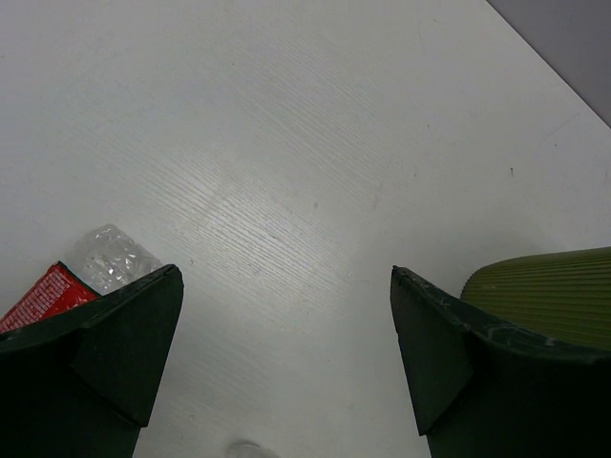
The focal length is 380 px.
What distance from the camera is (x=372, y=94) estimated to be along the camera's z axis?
38.9 centimetres

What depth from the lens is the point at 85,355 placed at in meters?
0.083

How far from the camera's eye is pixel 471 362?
7.9 cm

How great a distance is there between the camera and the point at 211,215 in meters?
0.320

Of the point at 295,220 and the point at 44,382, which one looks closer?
the point at 44,382

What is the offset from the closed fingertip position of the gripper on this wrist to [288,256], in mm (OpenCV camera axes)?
(-3, 5, 190)

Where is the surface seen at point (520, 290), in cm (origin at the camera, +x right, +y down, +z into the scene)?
(20.1, 5.2, 33.6)

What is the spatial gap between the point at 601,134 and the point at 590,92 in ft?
0.203

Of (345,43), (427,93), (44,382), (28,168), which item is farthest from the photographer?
(427,93)

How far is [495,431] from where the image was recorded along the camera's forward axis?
7.2cm

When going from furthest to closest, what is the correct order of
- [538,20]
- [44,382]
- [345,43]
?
[538,20] > [345,43] > [44,382]

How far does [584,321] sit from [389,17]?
1.138 ft

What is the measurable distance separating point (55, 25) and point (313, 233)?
0.888 feet

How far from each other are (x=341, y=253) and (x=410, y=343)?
23.6 centimetres

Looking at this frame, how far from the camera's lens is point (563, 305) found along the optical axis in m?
0.290

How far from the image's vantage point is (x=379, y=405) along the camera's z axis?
0.354 metres

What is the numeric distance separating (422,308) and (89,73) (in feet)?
1.040

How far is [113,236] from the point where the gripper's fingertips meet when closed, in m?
0.152

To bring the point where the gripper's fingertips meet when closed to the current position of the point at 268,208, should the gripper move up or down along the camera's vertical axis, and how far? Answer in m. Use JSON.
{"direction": "up", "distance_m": 0.038}

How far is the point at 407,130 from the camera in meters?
0.398

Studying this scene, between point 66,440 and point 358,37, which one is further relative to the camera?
point 358,37

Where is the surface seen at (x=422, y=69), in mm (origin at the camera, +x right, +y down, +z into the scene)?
(138, -182, 414)

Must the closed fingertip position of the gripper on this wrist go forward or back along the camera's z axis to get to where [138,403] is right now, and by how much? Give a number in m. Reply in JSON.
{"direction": "back", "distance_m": 0.039}

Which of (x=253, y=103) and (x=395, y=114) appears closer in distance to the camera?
(x=253, y=103)

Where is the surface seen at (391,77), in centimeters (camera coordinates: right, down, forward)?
(10.0, -16.6, 39.9)

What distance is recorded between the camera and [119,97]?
12.00 inches

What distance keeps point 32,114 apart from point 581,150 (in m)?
0.614
